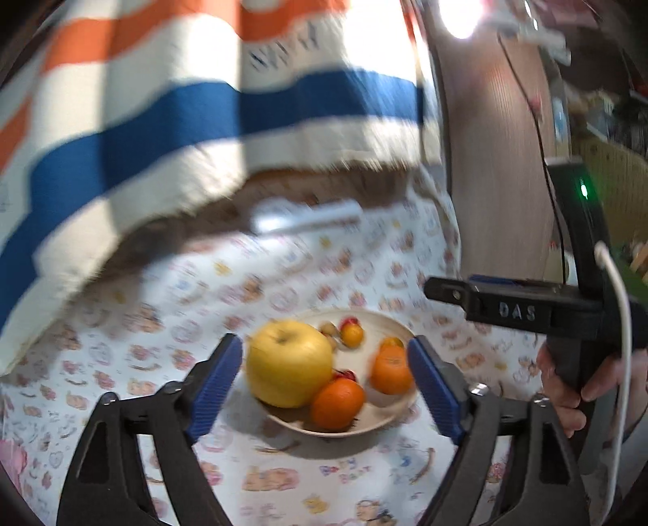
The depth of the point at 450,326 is 33.8 centimetres.
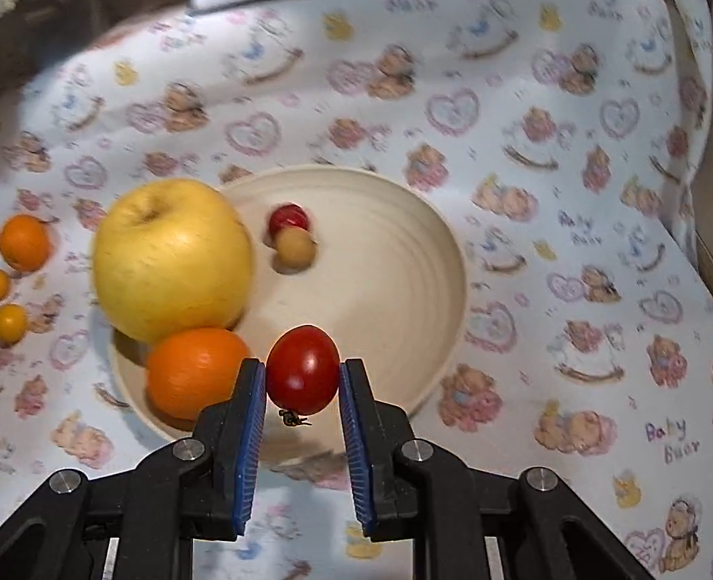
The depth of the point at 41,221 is 27.6 centimetres.
